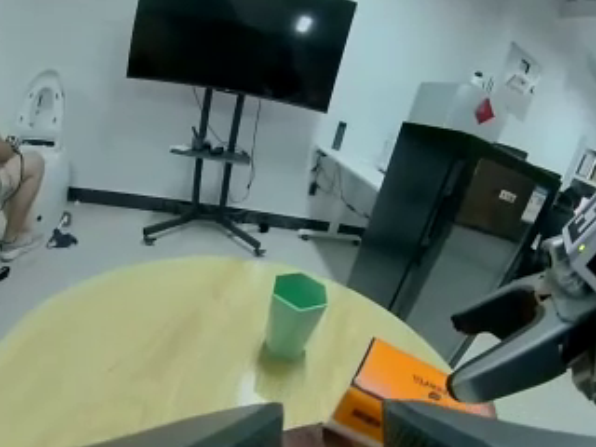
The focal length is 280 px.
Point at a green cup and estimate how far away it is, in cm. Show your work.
Pixel: (291, 339)
Edge pixels: (288, 358), (303, 273)
Apparent size = √((303 − 288)² + (358 − 273)²) = 86 px
Actual size ≈ 12.3 cm
Distance = focal length × actual size ÷ apparent size = 280 × 12.3 ÷ 86 = 40.0 cm
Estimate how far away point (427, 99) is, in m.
2.568
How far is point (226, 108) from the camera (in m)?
2.291
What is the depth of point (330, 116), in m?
2.687
